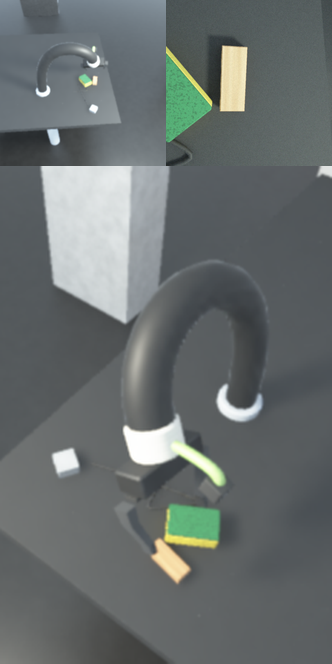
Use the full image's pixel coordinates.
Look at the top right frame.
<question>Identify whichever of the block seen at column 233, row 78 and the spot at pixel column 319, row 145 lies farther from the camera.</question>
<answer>spot at pixel column 319, row 145</answer>
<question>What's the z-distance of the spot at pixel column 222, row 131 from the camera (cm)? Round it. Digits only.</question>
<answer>26</answer>
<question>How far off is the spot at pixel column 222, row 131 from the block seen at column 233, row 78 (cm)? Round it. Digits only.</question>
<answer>7</answer>
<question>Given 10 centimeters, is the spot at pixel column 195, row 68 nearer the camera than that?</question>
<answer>no</answer>
